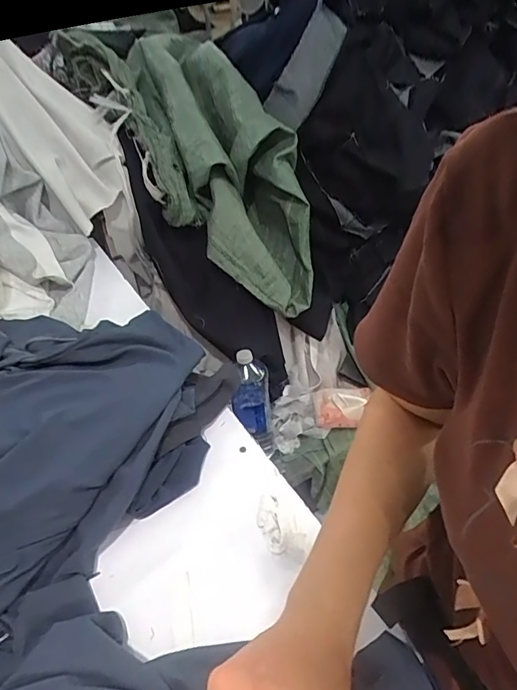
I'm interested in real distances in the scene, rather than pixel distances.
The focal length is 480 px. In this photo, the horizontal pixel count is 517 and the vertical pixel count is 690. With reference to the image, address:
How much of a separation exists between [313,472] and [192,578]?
678 mm

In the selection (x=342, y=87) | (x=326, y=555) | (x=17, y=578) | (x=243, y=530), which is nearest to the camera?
(x=326, y=555)

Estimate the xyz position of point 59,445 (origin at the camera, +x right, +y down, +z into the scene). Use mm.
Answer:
(-210, 106, 503)

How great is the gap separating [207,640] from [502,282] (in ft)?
1.344

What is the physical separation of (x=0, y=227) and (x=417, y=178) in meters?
0.838

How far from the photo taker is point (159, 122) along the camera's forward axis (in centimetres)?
93.2

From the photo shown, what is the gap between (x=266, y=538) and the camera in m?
0.509

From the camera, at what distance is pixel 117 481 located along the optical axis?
0.518m

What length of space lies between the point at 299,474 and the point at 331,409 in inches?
6.63

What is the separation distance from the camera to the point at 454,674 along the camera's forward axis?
35.0cm

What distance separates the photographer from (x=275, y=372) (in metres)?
1.048

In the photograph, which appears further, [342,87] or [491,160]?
[342,87]

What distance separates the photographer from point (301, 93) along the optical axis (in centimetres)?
96.7

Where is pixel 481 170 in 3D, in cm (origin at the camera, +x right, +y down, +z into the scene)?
(10.0, -7.8, 21.4)

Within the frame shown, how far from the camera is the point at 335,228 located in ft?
3.676

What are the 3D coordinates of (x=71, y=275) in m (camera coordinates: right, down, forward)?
(-0.327, -0.121, 0.835)

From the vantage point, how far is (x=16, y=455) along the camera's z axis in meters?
0.492

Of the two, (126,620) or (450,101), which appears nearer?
(126,620)

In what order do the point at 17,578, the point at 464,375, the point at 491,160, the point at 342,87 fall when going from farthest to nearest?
the point at 342,87 → the point at 17,578 → the point at 464,375 → the point at 491,160

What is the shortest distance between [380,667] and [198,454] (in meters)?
0.289

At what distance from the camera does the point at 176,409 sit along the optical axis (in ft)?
1.894

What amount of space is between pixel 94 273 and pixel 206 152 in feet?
1.024
